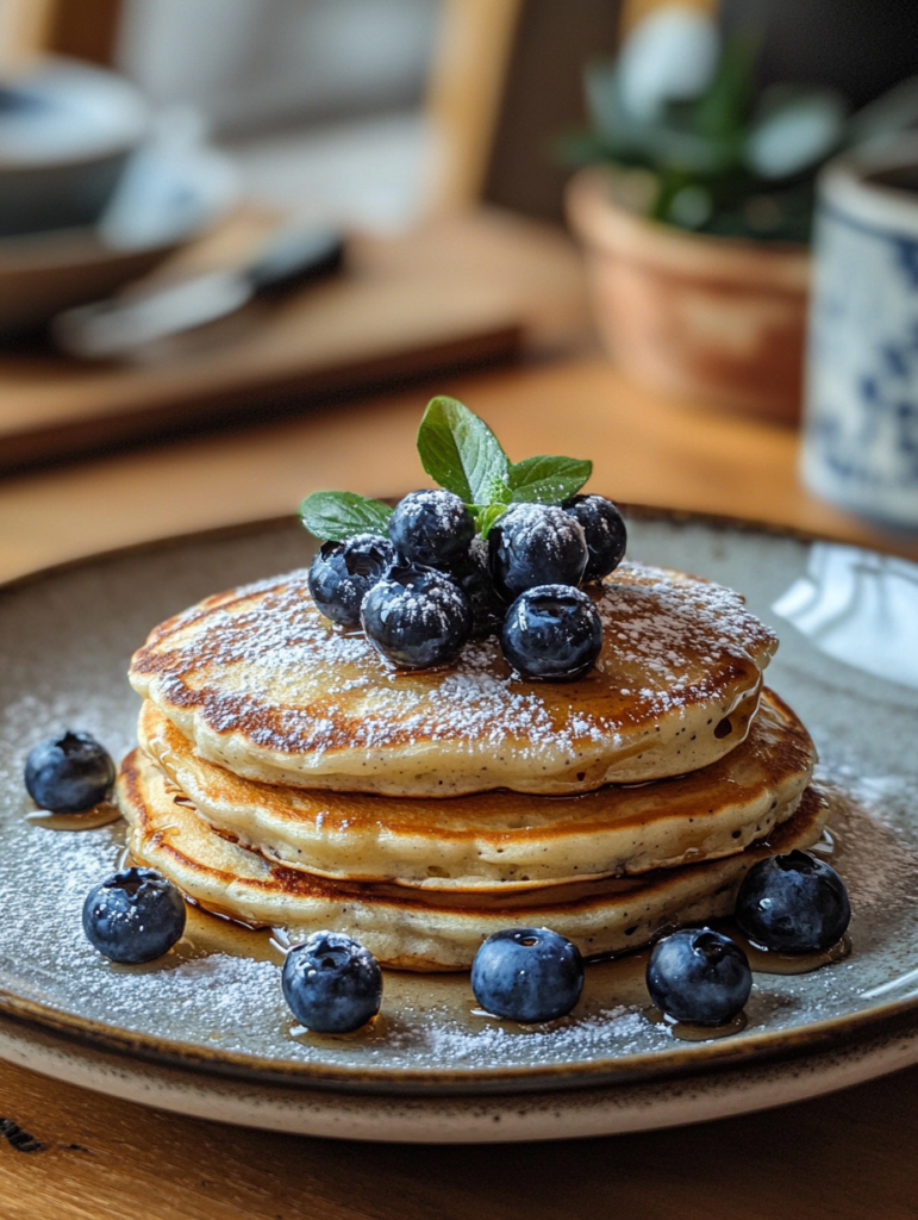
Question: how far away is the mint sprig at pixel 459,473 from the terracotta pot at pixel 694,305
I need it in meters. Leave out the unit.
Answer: 0.255

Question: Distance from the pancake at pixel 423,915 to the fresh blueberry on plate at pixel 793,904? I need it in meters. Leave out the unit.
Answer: 0.055

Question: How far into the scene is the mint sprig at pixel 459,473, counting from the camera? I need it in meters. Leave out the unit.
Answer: 0.384

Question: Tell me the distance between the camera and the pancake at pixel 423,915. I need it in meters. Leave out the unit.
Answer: 0.349

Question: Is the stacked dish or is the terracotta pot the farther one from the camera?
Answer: terracotta pot

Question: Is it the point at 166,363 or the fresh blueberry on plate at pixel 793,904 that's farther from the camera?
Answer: point at 166,363

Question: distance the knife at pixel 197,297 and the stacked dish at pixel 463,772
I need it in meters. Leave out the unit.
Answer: 0.368

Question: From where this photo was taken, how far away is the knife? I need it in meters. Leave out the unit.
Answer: 0.689

